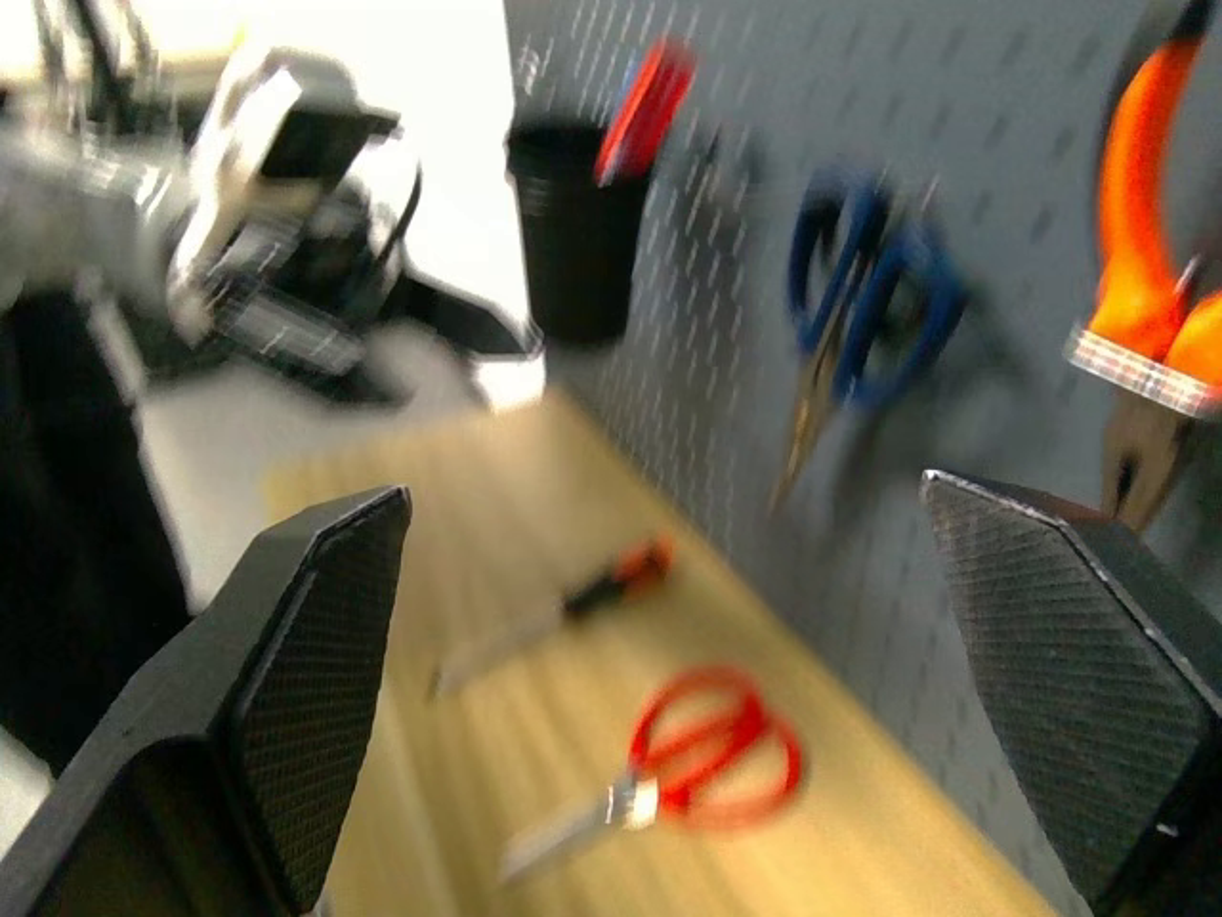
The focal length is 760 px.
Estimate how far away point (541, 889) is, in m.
0.347
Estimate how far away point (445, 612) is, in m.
0.496
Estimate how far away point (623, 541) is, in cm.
53.4
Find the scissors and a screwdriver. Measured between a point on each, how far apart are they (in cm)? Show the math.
Scissors: pixel (888, 256), depth ≈ 27.5 cm
Screwdriver: pixel (642, 568), depth ≈ 49.8 cm
Offset across the image ≈ 16.5 cm
Depth offset = 49.8 - 27.5 = 22.3 cm
Total distance = sqrt(offset across the image^2 + depth offset^2) = sqrt(16.5^2 + 22.3^2) = 27.7 cm
